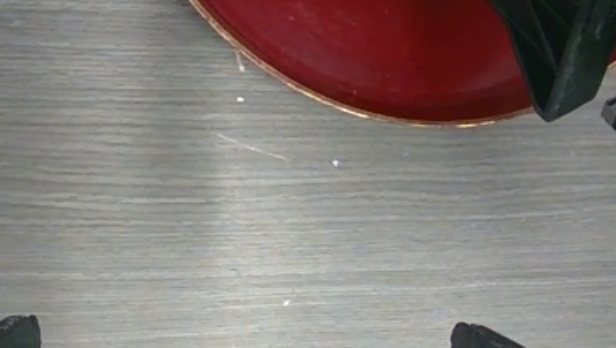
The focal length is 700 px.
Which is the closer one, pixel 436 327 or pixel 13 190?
pixel 13 190

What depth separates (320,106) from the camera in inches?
13.61

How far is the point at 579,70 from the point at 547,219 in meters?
0.145

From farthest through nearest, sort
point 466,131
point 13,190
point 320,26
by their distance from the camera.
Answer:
1. point 466,131
2. point 320,26
3. point 13,190

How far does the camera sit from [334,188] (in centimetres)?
35.0

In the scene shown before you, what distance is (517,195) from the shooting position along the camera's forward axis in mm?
375

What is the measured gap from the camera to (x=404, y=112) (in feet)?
1.115

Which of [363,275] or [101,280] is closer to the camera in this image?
[101,280]

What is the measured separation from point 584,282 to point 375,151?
14.1 centimetres

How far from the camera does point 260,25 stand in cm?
33.2

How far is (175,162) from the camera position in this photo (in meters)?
0.330

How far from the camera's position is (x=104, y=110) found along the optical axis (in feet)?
1.051

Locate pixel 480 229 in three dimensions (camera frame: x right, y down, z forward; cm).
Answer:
(8.9, 2.9, 37.1)

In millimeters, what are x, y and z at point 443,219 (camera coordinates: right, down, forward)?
(69, 24, 365)

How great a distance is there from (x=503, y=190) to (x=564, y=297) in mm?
71

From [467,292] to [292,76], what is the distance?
5.85 inches

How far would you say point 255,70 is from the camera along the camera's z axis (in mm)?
336

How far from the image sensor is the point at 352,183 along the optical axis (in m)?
0.352

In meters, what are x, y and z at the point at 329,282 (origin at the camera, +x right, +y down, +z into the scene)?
(0.011, 0.055, 0.352)

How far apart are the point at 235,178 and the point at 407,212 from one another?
9.0 centimetres

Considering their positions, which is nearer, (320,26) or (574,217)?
(320,26)

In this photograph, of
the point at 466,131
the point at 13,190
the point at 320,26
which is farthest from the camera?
the point at 466,131

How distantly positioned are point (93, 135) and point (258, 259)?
0.323 feet
